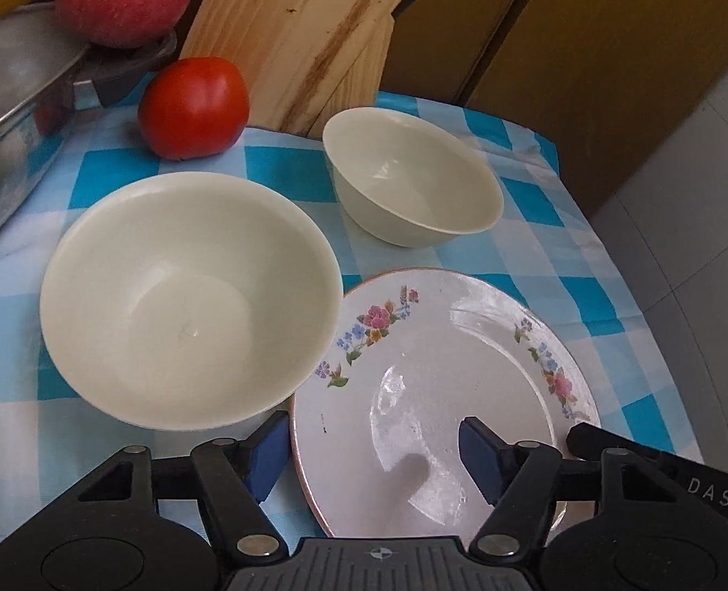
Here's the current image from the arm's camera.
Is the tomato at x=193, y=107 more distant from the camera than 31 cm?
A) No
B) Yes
A)

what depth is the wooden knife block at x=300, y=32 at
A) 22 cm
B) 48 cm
A)

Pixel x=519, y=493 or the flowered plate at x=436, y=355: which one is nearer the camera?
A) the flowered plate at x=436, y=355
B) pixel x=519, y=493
B)

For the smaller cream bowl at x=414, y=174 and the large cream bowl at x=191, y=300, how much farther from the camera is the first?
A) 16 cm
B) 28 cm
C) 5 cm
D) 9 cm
D)

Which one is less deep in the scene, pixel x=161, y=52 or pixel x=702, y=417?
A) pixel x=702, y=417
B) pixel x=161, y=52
B)

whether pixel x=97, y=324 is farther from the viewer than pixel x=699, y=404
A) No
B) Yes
A)

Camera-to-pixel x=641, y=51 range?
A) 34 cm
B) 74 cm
A)

